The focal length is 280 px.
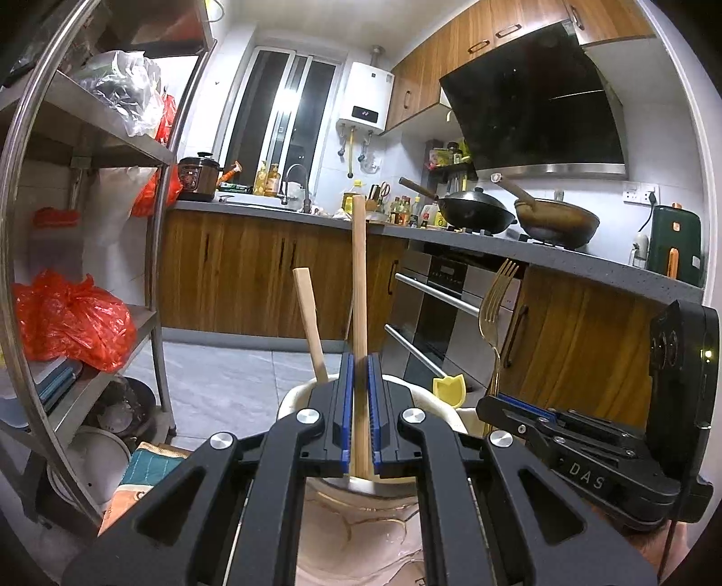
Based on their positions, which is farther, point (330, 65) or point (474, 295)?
point (330, 65)

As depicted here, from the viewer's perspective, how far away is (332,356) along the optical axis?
63.60 inches

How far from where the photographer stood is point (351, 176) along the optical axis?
6.301ft

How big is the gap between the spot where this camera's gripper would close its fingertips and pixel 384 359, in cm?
107.9

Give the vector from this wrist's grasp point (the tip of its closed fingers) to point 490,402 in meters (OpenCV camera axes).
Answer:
(0.086, 0.034, 0.025)

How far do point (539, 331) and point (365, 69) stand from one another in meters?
2.088

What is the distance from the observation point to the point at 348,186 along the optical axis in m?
1.930

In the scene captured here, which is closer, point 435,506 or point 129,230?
point 435,506

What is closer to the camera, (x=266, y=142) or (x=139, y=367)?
(x=139, y=367)

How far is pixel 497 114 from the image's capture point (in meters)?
0.965

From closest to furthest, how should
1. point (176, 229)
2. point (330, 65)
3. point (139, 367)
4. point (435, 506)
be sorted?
point (435, 506), point (139, 367), point (176, 229), point (330, 65)

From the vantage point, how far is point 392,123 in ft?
5.483

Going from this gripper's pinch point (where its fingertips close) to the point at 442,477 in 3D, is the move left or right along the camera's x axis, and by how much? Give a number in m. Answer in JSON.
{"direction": "right", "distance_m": 0.020}

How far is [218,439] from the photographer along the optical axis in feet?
0.210

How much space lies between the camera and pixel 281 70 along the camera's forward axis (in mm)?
1635

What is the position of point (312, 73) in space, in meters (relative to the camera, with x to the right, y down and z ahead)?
(-0.373, -1.829, 1.722)

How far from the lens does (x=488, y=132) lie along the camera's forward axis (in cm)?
108.4

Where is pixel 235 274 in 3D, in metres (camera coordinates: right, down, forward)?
(-0.631, -0.108, 1.341)

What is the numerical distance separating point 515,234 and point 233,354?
1567mm

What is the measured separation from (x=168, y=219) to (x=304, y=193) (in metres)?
0.957

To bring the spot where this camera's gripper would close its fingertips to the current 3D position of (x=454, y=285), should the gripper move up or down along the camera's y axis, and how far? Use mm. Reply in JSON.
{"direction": "up", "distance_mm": 66}

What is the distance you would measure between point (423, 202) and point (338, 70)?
1407 millimetres

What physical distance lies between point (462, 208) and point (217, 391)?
50.81 inches

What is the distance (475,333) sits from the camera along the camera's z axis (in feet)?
2.262

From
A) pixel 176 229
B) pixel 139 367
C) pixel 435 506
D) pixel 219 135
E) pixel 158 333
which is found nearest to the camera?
pixel 435 506

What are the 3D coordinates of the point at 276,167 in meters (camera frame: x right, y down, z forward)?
(-0.605, -0.953, 1.850)

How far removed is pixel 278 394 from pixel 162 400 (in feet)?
1.826
